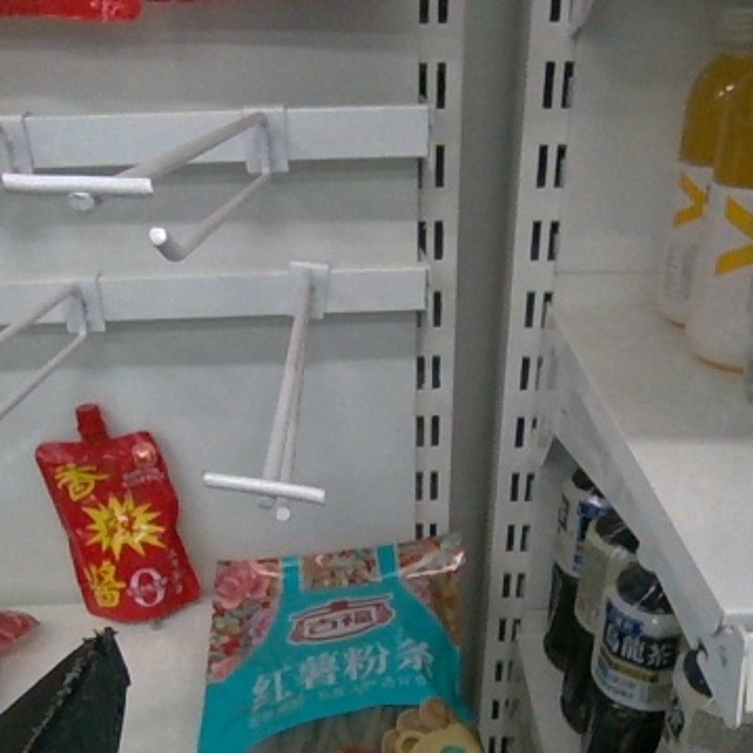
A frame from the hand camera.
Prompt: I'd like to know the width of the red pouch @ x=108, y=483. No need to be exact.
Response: 9 centimeters

